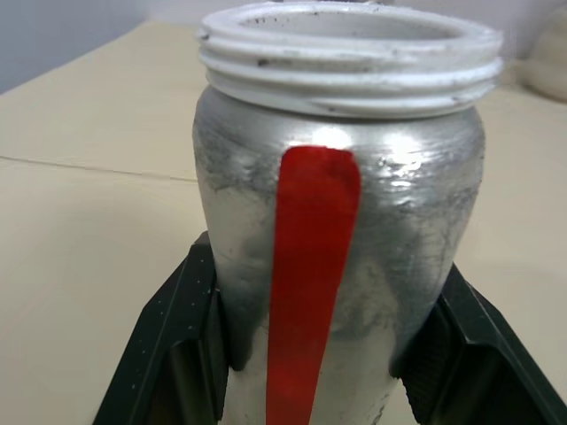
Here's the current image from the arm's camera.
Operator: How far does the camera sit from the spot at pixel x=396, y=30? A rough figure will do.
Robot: 69 mm
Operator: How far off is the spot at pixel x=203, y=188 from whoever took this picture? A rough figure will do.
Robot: 59 mm
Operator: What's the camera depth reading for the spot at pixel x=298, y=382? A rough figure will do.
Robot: 65 mm
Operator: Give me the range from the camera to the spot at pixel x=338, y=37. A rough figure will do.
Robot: 72 mm
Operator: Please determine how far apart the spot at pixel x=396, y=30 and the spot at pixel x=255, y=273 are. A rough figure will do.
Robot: 55 mm
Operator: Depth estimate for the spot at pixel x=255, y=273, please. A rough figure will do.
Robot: 56 mm
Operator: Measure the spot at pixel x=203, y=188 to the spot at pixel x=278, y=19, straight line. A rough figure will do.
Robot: 39 mm
